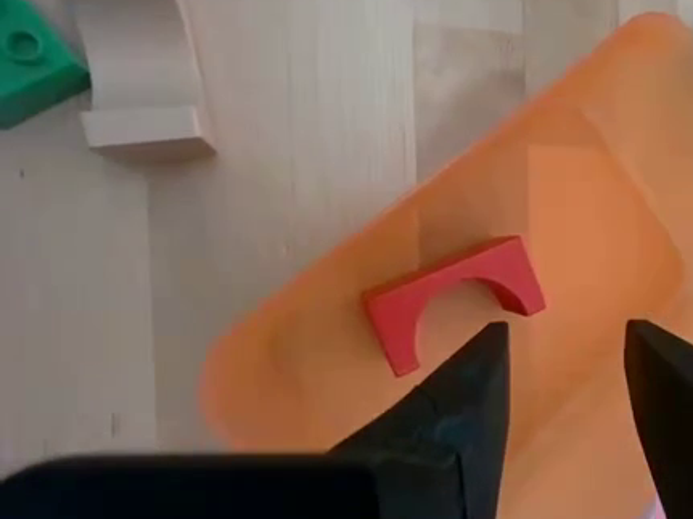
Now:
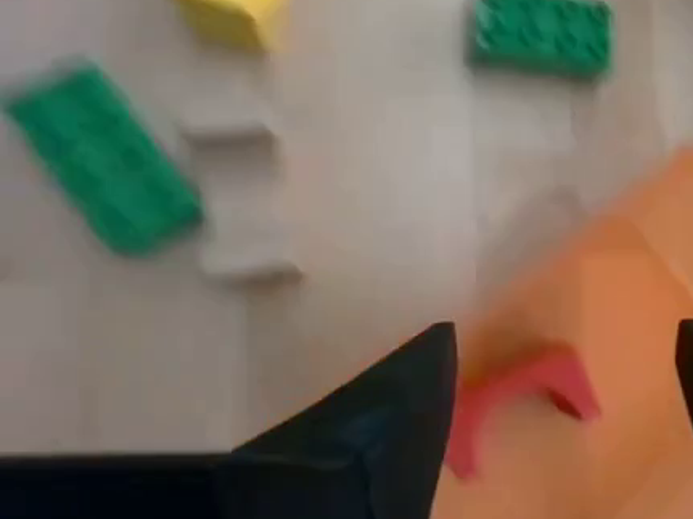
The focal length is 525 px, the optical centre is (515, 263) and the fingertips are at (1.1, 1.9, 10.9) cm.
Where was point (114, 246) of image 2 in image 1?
out of view
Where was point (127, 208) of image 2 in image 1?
out of view
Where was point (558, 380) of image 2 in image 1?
[502, 274]
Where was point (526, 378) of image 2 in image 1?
[467, 269]
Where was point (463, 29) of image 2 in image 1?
out of view
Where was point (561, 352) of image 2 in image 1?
[506, 243]
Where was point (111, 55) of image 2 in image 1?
out of view
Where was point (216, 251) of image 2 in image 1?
[103, 119]
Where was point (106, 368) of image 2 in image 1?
out of view
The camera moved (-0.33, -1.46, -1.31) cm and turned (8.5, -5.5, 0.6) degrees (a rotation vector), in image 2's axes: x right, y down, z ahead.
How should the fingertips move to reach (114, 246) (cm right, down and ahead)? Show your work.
Same point in image 1: out of view, so can't triangulate
Depth by eye: about 18.1 cm
Right of the camera: about -14.0 cm
Down from the camera: about -0.6 cm
Offset = (right, down, depth) - fingertips = (-14.0, -0.6, 18.1) - (1.1, 1.9, 10.9) = (-15.1, -2.5, 7.2) cm
Between the fingers? no
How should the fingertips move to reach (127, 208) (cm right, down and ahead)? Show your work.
Same point in image 1: out of view, so can't triangulate
Depth by eye: about 18.1 cm
Right of the camera: about -13.5 cm
Down from the camera: about -2.0 cm
Offset = (right, down, depth) - fingertips = (-13.5, -2.0, 18.1) - (1.1, 1.9, 10.9) = (-14.6, -3.9, 7.2) cm
Between the fingers? no
